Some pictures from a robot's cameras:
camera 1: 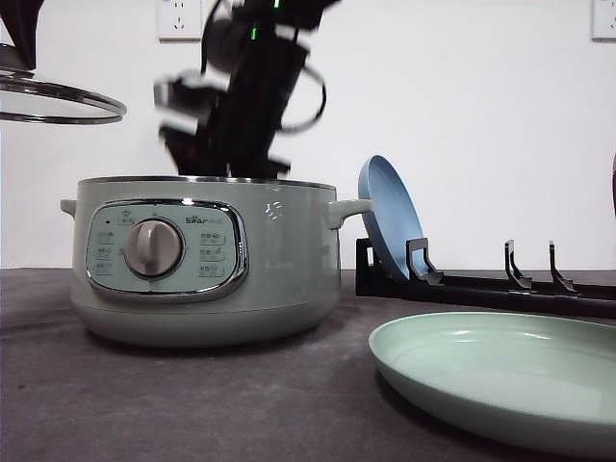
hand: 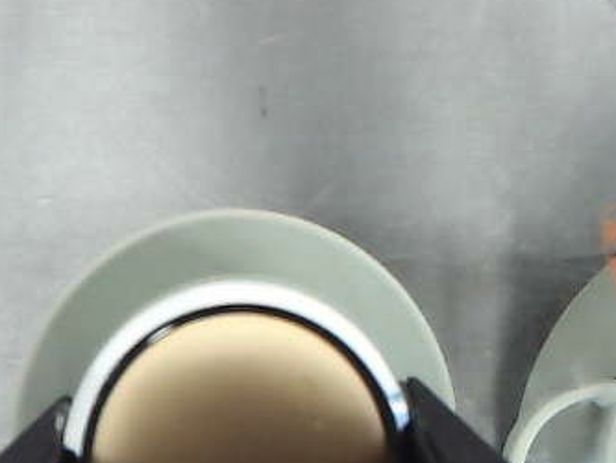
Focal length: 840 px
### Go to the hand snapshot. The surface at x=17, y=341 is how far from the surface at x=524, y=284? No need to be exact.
249mm.

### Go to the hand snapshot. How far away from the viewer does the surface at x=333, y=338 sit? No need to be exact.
112mm.

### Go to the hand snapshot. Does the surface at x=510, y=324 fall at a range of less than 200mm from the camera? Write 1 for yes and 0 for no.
0

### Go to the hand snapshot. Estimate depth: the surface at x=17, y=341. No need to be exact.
401mm.

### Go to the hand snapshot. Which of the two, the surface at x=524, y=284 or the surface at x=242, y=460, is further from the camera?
The surface at x=524, y=284.

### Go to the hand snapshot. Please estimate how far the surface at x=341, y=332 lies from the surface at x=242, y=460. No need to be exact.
21mm.

